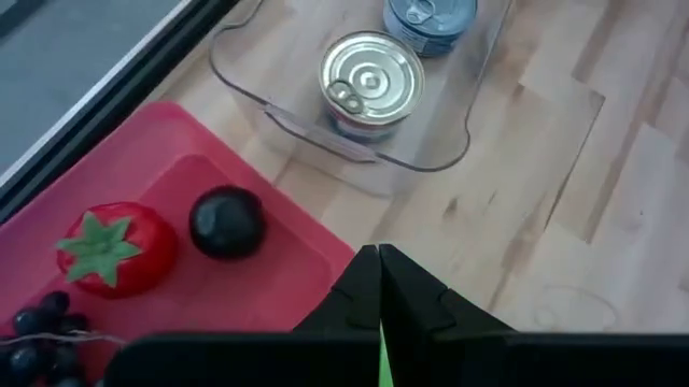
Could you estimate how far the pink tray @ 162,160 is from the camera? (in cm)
Somewhere near 28.2 centimeters.
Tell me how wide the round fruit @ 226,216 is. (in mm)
Looks like 50 millimeters.
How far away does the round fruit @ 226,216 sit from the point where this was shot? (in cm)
It's 23.5 centimeters away.
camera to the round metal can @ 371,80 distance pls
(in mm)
About 280 millimeters.
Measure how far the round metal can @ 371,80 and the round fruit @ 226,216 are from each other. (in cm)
I'd say 15.4 centimeters.
